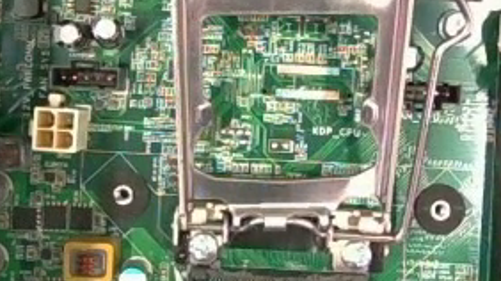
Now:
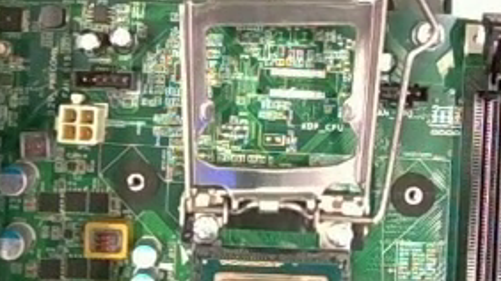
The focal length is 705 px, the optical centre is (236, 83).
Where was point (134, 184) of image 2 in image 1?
[121, 197]
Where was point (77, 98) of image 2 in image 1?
[55, 99]
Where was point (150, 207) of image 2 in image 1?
[139, 223]
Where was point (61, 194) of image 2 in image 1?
[38, 209]
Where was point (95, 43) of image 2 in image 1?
[75, 36]
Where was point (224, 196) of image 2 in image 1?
[224, 211]
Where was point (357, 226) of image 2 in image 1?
[377, 245]
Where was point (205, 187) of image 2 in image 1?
[202, 201]
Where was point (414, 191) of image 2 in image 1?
[441, 205]
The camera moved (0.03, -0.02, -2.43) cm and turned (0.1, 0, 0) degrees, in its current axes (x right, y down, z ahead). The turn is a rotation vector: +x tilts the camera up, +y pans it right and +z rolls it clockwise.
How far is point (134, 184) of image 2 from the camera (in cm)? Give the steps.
In image 1: (121, 197)
Lens distortion: small
Without the rotation = (121, 197) rotated by (-0.1, 0, 0) degrees = (121, 198)
Parallax in y = 198 - 184 = 14 px
Pixels from centre = 198 - 83 = 115 px
Depth = (focal length * move down - pixels from centre * move ahead) / parallax = (705 * (-0.02) - 115 * (-2.43)) / 14 = (-14.1 - (-279.45)) / 14 = 265.35 / 14 = 19.0 cm
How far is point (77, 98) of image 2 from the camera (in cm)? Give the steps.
In image 1: (55, 99)
Lens distortion: small
Without the rotation = (55, 99) rotated by (-0.1, 0, 0) degrees = (55, 100)
Parallax in x = 55 - 77 = -22 px
Pixels from centre = 55 - 236 = -181 px
Depth = (focal length * move right - pixels from centre * move ahead) / parallax = (705 * 0.03 - (-181) * (-2.43)) / (-22) = (21.15 - 439.83) / (-22) = -418.68 / (-22) = 19.0 cm
